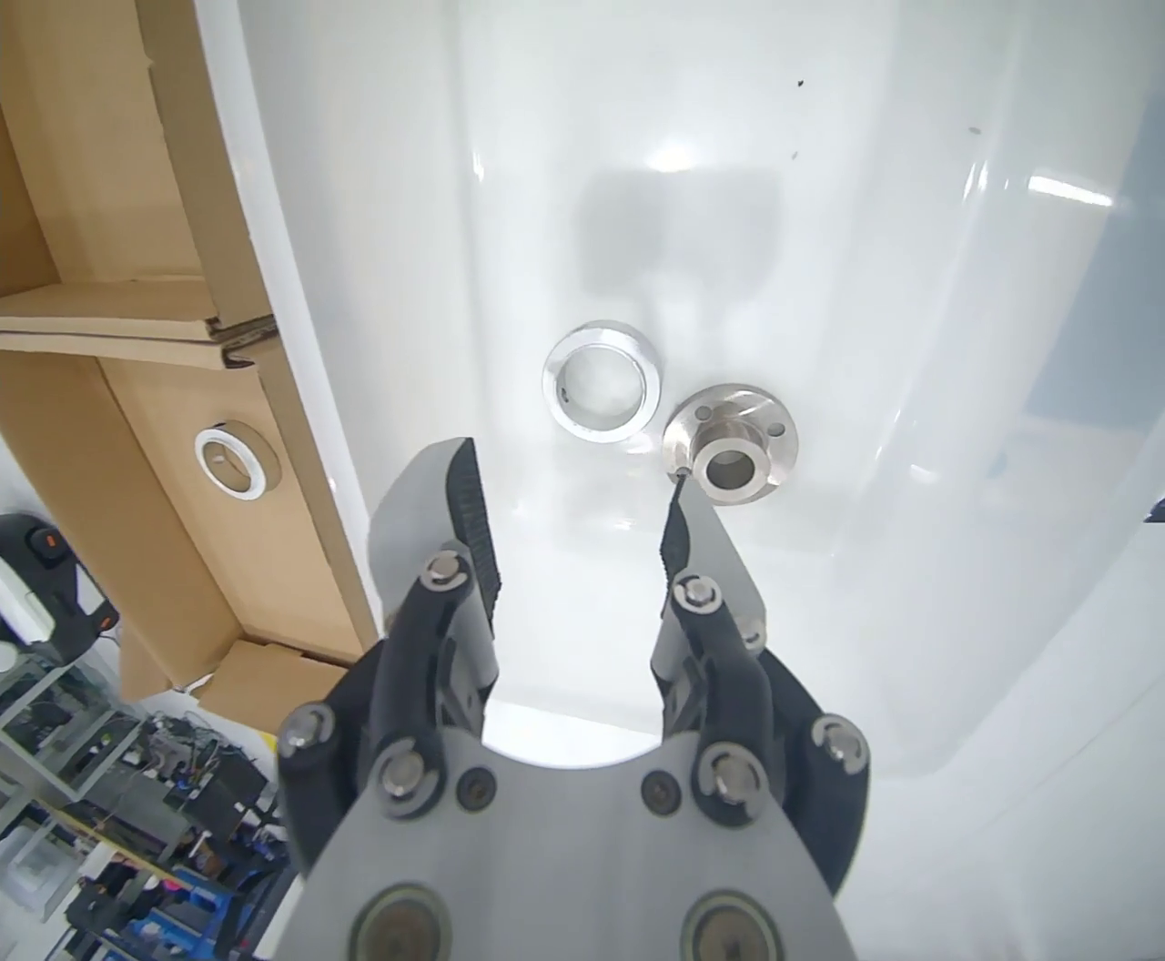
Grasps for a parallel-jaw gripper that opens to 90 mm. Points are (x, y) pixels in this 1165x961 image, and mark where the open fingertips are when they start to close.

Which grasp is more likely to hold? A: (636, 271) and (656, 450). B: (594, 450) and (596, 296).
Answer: B

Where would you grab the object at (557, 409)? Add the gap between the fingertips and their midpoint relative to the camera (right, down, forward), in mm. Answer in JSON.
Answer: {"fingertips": [[512, 391], [704, 381]], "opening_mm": 84, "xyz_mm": [16, -43, 188]}

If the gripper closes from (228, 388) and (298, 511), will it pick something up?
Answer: No

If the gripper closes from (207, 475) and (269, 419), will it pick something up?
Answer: Yes

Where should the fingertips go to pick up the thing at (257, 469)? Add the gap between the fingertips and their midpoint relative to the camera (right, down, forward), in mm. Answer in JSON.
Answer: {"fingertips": [[201, 409], [282, 502]], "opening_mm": 71, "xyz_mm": [-202, -17, 264]}

